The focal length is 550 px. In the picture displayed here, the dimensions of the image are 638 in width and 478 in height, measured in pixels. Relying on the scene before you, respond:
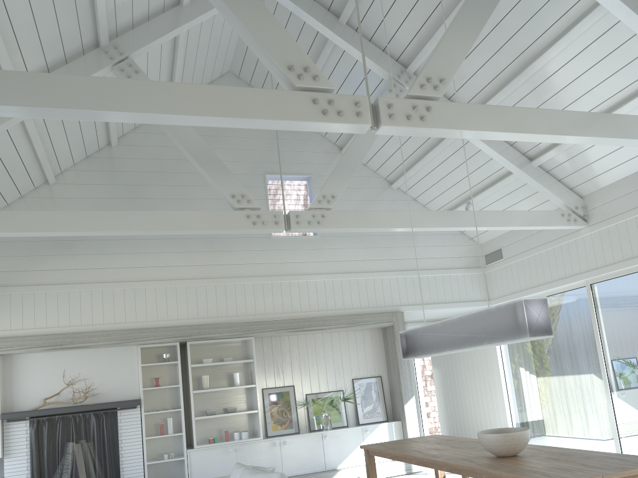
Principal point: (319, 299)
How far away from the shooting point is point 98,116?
3148mm

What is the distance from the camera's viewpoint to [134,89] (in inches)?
125

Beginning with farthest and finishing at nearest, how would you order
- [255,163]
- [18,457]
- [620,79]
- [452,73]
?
[255,163], [18,457], [620,79], [452,73]

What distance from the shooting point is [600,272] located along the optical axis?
22.7 ft

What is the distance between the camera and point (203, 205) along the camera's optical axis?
7.93 metres

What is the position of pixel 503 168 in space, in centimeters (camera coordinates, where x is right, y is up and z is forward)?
(248, 176, 738)

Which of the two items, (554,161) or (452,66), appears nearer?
(452,66)

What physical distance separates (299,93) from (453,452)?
307cm

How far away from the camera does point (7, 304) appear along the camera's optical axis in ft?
22.7

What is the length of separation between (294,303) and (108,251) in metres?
2.66

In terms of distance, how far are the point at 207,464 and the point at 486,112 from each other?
5642 mm

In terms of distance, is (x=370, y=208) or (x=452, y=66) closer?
(x=452, y=66)

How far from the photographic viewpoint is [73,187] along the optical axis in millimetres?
7423

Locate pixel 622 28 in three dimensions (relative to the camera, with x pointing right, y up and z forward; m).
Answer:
(2.78, 2.47, 5.02)

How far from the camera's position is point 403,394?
8273 millimetres

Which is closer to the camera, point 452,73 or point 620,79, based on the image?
point 452,73

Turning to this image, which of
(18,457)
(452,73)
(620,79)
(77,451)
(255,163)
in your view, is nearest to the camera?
(452,73)

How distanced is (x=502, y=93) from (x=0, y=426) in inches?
279

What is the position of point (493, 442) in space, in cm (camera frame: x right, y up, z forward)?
(128, -105, 402)

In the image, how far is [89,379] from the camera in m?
7.16

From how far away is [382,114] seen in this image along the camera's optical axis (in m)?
3.66

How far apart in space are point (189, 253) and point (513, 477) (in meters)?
5.58

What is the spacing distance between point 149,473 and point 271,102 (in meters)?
5.76
